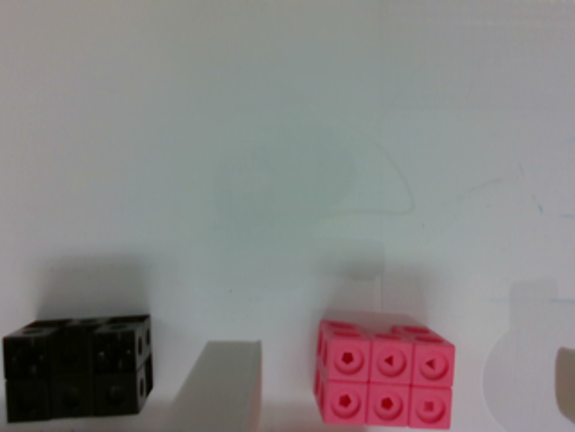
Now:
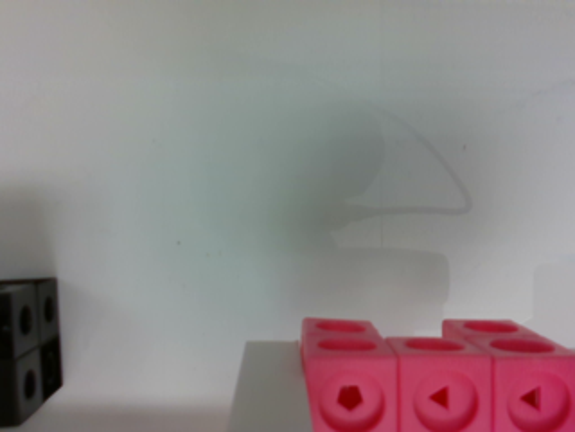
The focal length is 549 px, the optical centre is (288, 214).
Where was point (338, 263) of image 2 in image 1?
[339, 305]
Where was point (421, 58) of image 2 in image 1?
[395, 166]
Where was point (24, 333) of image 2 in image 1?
[139, 354]
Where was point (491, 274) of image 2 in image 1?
[443, 313]
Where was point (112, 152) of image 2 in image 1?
[187, 231]
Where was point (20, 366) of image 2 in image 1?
[138, 375]
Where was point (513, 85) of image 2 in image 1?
[458, 184]
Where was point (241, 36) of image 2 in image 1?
[274, 153]
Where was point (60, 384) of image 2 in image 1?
[151, 386]
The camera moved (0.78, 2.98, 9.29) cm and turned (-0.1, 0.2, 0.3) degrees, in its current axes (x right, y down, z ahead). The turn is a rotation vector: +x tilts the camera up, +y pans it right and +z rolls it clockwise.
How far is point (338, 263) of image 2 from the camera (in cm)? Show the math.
Same point in image 1: (339, 305)
Lens distortion: small
Corrected for the turn = (339, 305) rotated by (0.1, -0.2, -0.3) degrees = (338, 304)
Shift in y = 304 - 263 = 41 px
Pixels from centre = 304 - 214 = 90 px
Depth = (focal length * move down - pixels from centre * move ahead) / shift = (549 * 2.98 - 90 * 9.29) / 41 = (1636.02 - 836.1) / 41 = 799.92 / 41 = 19.5 cm
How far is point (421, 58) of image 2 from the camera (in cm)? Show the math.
Same point in image 1: (395, 166)
Lens distortion: small
Corrected for the turn = (395, 166) rotated by (0.1, -0.2, -0.3) degrees = (393, 165)
Shift in y = 165 - 58 = 107 px
Pixels from centre = 165 - 214 = -49 px
Depth = (focal length * move down - pixels from centre * move ahead) / shift = (549 * 2.98 - (-49) * 9.29) / 107 = (1636.02 - (-455.21)) / 107 = 2091.23 / 107 = 19.5 cm
